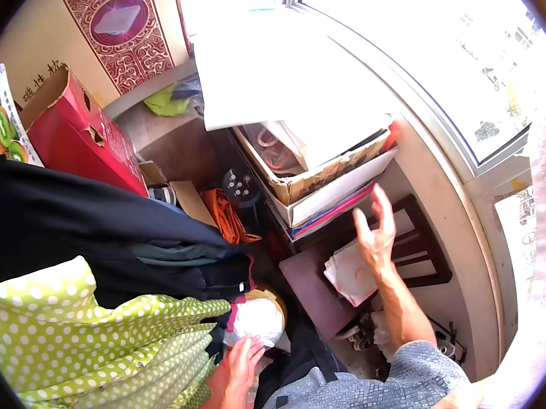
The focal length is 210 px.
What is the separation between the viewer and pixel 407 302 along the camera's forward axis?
1.093 feet

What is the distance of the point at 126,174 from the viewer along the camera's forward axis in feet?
1.22

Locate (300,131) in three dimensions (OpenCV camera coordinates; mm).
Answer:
(49, -131, 361)

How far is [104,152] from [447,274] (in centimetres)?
101.3

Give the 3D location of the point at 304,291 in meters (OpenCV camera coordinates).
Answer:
(0.137, 0.372, 0.842)

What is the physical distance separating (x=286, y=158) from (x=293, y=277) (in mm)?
603

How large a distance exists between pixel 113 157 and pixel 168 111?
32.6 centimetres

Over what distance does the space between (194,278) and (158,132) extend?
0.46 metres

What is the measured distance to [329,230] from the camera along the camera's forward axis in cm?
115.4

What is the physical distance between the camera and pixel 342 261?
84.2 centimetres

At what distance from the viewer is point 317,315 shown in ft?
2.77

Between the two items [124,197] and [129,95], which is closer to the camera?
[124,197]

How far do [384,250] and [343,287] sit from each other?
1.737 ft

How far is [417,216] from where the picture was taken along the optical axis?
1.885 feet

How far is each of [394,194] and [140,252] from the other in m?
0.69

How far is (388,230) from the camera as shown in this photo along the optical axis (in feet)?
1.23

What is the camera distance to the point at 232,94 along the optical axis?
350mm

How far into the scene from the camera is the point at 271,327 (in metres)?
0.78

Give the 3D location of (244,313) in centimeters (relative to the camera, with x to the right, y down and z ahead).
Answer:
(-12.4, 46.9, 81.4)
